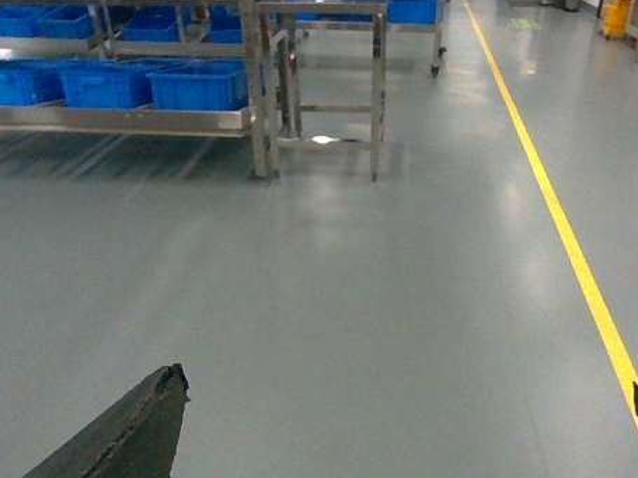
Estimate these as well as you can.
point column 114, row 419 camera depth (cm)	8
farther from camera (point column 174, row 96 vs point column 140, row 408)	point column 174, row 96
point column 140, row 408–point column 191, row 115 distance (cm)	246
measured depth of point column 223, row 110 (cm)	242
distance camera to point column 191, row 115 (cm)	243
